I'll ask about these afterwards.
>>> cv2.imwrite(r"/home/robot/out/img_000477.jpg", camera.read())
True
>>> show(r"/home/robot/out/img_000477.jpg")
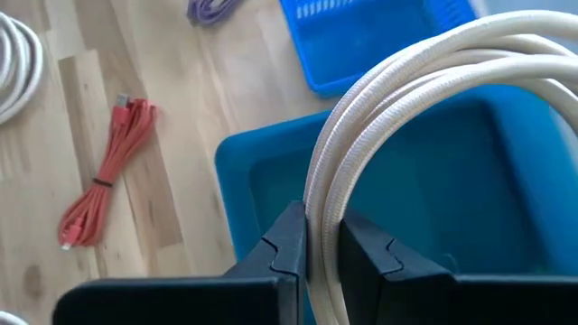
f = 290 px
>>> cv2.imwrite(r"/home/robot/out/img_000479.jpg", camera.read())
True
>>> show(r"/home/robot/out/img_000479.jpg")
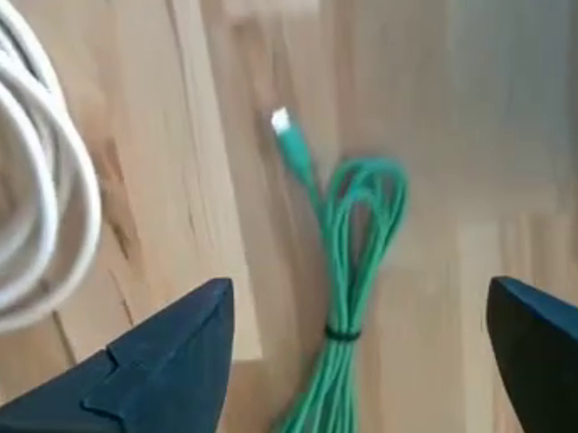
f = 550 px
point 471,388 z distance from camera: 23.7 centimetres
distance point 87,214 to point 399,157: 12.6 centimetres
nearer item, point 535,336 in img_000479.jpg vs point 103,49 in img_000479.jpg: point 535,336 in img_000479.jpg
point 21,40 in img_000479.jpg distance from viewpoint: 20.2 centimetres
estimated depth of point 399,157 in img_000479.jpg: 20.7 centimetres
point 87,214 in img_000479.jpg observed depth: 22.3 centimetres
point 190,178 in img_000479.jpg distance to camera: 21.8 centimetres
